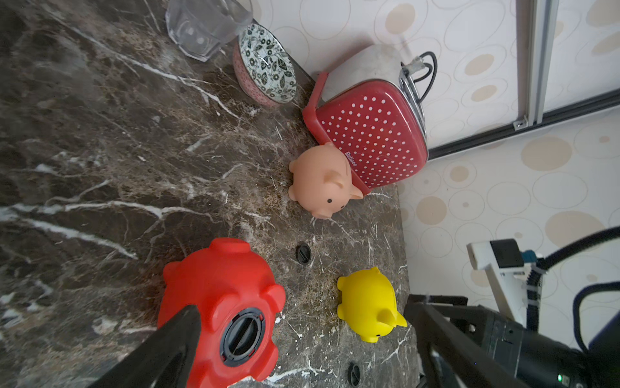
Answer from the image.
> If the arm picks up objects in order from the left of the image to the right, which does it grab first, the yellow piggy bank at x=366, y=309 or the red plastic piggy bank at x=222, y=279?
The red plastic piggy bank.
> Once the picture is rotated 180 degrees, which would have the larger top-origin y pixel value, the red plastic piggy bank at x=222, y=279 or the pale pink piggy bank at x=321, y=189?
The pale pink piggy bank.
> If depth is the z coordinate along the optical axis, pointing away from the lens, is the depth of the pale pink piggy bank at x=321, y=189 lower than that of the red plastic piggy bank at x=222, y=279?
No.
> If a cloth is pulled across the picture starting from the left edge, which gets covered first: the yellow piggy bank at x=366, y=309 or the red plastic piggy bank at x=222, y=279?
The red plastic piggy bank.
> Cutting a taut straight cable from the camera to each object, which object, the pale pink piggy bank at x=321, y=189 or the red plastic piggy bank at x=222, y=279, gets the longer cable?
The pale pink piggy bank.
